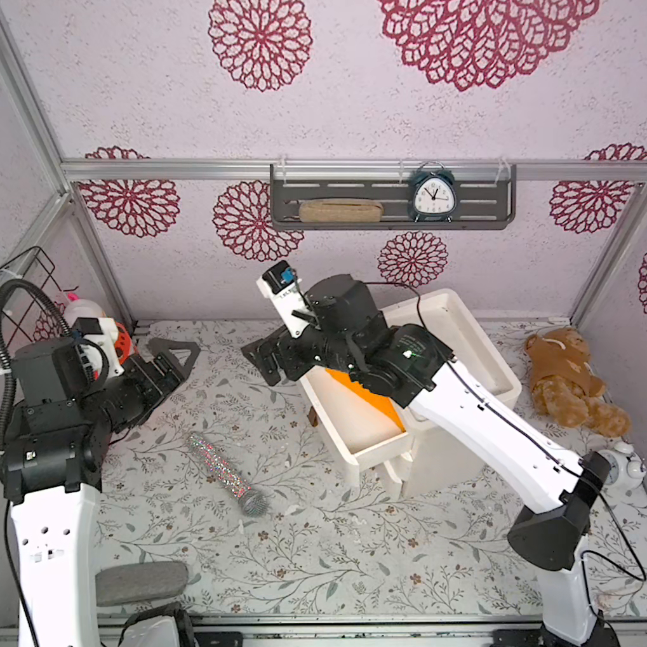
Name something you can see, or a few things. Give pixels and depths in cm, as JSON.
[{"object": "glitter silver microphone", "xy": [254, 504], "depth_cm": 87.5}, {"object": "brown teddy bear", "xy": [565, 390], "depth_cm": 97.6}, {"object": "green alarm clock", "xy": [433, 190], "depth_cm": 91.6}, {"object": "grey oval sponge", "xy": [139, 581], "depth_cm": 79.1}]
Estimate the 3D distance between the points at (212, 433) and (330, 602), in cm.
42.5
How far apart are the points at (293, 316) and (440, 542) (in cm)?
54.4
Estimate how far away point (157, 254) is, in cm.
112.0
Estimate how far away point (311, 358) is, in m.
0.606
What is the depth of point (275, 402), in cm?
108.3
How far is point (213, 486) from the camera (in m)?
0.947
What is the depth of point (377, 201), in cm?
91.9
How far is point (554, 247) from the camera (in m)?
1.122
